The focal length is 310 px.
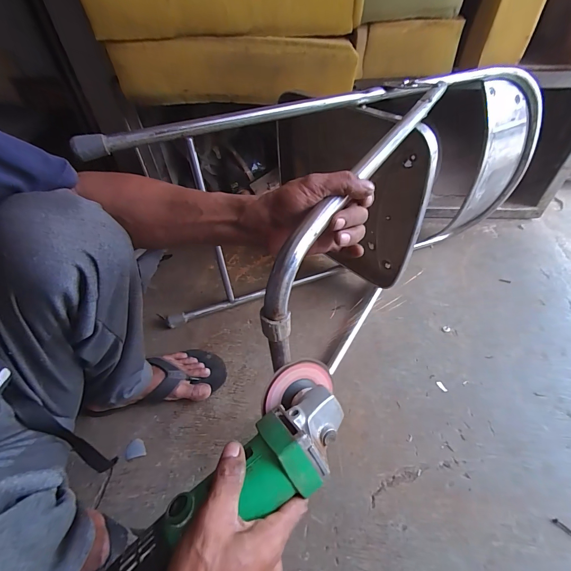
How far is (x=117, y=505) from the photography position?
51.1 cm

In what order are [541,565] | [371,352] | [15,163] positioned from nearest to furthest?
[15,163] → [541,565] → [371,352]

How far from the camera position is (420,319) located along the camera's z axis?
733 millimetres

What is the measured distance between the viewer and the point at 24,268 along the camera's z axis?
0.855 feet

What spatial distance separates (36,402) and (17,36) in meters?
1.016

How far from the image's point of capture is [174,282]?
84.4 centimetres

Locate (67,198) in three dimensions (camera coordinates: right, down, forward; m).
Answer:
(-0.207, -0.082, 0.296)

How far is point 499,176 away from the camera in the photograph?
2.388 ft

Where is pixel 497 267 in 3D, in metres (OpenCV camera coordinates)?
(0.579, -0.050, 0.852)

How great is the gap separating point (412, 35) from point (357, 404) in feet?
2.491

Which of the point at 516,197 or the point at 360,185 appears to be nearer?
the point at 360,185

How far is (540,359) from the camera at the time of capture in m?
0.658

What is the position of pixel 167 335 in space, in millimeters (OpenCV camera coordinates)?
(-279, 117, 736)

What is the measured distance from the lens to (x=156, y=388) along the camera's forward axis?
588 millimetres

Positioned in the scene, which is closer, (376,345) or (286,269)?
(286,269)

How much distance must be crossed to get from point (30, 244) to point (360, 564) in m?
0.572

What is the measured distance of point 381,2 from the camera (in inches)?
23.50

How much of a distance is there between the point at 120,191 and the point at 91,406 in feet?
1.435

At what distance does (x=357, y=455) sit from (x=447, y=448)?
0.162 meters

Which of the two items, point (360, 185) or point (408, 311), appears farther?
point (408, 311)

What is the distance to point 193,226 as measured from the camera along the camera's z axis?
347 millimetres

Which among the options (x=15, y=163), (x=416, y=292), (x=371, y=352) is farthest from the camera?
(x=416, y=292)

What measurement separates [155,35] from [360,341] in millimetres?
771
